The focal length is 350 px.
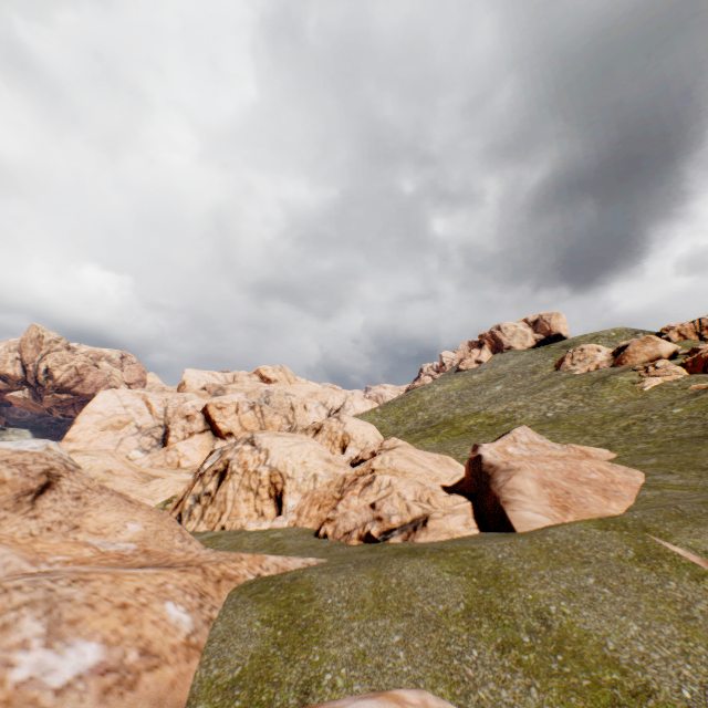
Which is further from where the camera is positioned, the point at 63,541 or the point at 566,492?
the point at 566,492

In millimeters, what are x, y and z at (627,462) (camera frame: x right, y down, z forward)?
(13003, 5175, 16812)

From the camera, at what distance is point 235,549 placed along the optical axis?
15.3 m

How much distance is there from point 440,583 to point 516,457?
1060cm

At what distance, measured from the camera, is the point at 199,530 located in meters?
21.1

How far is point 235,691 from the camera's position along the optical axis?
407cm

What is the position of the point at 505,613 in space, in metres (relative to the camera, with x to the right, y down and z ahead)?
(2.05, 3.53, 4.82)

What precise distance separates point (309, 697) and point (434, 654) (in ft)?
4.97

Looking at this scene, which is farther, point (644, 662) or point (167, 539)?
point (167, 539)

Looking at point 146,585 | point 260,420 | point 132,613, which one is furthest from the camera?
point 260,420

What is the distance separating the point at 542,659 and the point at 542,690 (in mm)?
418

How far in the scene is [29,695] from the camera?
3.35 m

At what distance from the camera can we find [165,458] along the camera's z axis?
65000 mm

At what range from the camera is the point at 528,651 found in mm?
4160

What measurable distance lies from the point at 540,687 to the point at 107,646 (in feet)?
16.0

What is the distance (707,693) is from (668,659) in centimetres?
41

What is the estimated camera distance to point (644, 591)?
192 inches

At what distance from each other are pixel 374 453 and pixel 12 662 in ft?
77.6

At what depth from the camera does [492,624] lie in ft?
15.2

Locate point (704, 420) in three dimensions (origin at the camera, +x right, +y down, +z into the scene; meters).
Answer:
(22.24, 4.25, 22.48)

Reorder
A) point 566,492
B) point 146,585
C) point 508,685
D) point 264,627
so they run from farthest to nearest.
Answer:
point 566,492 → point 146,585 → point 264,627 → point 508,685

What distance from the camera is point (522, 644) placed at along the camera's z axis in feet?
14.0

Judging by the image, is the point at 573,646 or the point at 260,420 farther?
the point at 260,420
